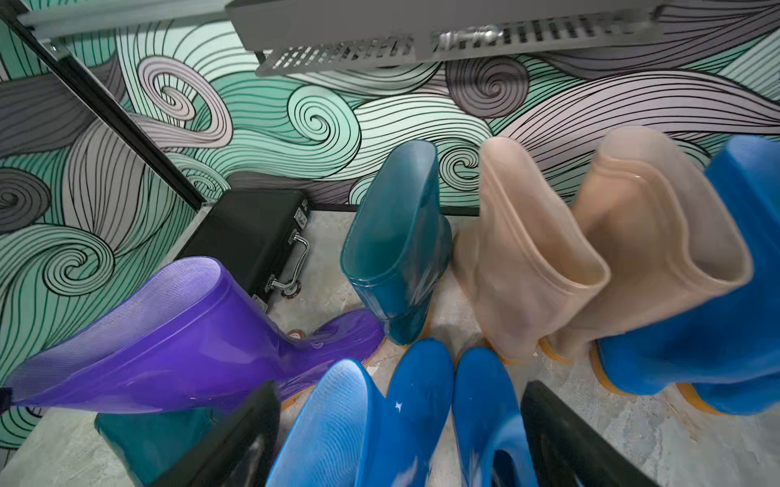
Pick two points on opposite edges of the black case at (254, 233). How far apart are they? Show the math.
True size ≈ 20.6 cm
Edge pixels: (211, 209), (290, 254)
Size in the image = √((290 − 211)² + (254 − 209)²) = 91 px
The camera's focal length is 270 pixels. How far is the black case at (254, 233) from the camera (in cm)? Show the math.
Depth = focal length × true size ÷ size in the image = 270 × 20.6 ÷ 91 = 61.1 cm
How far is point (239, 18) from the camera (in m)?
0.27
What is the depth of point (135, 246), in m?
0.65
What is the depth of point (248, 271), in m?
0.49
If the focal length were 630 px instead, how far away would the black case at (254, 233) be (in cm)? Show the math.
Depth = focal length × true size ÷ size in the image = 630 × 20.6 ÷ 91 = 142.6 cm
